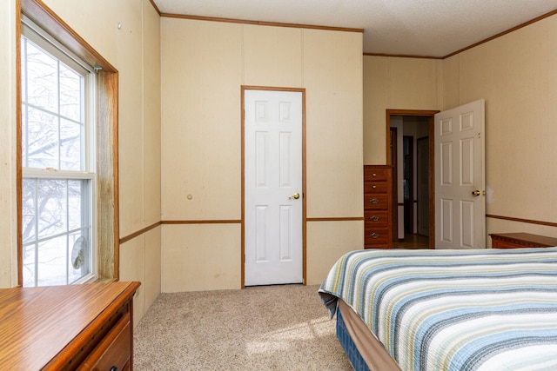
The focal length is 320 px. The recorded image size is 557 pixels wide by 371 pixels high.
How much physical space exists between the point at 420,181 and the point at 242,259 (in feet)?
14.7

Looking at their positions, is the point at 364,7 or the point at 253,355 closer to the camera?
the point at 253,355

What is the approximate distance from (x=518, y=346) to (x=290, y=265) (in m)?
2.63

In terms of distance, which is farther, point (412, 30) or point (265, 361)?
point (412, 30)

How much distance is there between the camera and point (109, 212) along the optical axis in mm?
2010

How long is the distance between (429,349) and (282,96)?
2.78 metres

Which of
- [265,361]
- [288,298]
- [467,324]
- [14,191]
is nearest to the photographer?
[467,324]

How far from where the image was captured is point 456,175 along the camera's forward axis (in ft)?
13.0

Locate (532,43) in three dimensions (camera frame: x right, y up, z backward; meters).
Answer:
(2.54, 1.43, -3.16)

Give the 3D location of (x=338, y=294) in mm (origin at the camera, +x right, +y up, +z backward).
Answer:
(331, -595, -1728)

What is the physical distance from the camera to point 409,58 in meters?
4.22

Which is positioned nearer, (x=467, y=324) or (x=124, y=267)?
(x=467, y=324)

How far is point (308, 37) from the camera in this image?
3.31 metres

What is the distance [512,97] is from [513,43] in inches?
22.7

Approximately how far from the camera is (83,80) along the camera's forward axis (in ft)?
6.30

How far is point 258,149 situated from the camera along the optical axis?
3.27 meters

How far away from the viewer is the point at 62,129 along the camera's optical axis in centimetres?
166

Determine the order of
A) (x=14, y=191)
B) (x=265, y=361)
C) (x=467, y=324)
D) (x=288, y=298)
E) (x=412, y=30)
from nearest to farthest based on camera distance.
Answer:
(x=467, y=324) → (x=14, y=191) → (x=265, y=361) → (x=288, y=298) → (x=412, y=30)

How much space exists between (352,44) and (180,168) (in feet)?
7.33

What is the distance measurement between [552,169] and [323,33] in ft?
8.46

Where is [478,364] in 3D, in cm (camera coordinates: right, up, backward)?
(48, -43, -75)

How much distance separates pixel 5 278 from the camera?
3.51ft

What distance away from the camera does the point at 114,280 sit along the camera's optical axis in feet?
6.48
